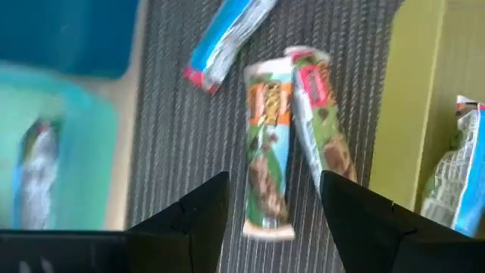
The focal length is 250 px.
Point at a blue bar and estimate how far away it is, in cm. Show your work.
Pixel: (226, 38)
Edge pixels: (209, 24), (241, 47)
Size in pixels = sqrt((241 - 209)^2 + (47 - 24)^2) = 39 px
Physical size: about 2.8 cm
Distance = focal length * physical size / size in pixels = 250 * 2.8 / 39 = 17.9 cm
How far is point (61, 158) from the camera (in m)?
0.204
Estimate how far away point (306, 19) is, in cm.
19.8
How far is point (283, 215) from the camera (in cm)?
18.3
